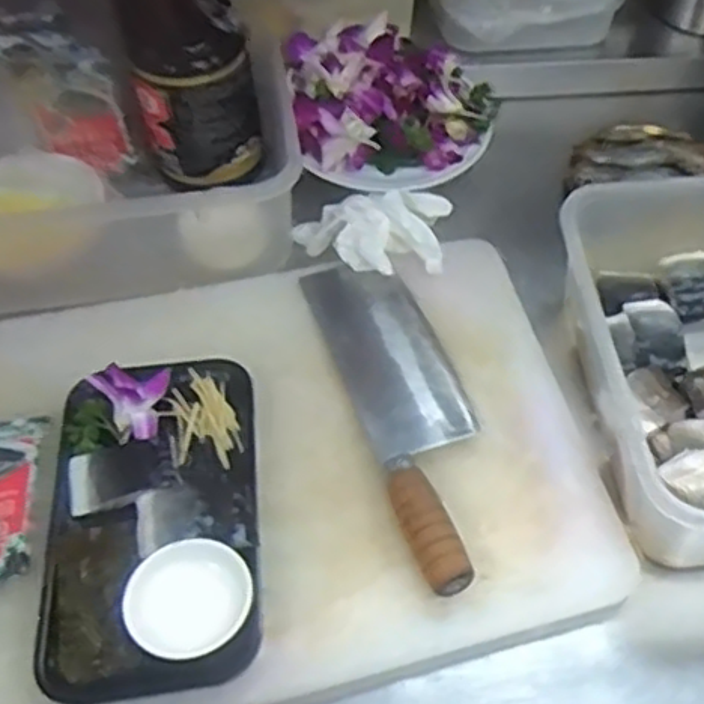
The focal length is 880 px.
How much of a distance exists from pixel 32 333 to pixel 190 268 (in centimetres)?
12.8

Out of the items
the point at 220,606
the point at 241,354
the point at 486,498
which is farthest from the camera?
the point at 241,354

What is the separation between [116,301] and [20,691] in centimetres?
30.6

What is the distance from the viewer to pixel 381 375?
669 millimetres

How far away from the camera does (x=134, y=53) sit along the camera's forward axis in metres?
0.709

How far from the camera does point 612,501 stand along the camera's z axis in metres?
0.622

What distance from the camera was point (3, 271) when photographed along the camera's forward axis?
70.9cm

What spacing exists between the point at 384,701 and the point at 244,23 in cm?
52.4

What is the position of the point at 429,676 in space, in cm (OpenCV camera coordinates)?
(5.1, 20.7, 56.3)

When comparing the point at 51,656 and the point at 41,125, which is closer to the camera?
the point at 51,656

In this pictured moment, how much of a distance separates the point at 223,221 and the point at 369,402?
0.604 feet

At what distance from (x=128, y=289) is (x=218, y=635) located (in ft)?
1.060

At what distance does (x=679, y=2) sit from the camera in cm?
91.6

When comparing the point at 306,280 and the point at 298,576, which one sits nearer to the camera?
the point at 298,576

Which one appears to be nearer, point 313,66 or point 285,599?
point 285,599

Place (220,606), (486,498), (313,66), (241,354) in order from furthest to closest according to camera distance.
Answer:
(313,66) > (241,354) > (486,498) > (220,606)

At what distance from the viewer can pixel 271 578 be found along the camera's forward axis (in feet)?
1.911

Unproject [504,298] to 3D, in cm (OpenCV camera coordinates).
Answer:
(12.5, -4.3, 70.3)

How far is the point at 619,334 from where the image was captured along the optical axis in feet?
2.237

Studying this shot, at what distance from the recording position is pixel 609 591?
583mm

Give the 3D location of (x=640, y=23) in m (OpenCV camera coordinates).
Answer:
(0.334, -0.381, 0.983)

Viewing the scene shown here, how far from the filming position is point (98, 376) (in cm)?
65.2

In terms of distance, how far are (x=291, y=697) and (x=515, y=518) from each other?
186 millimetres
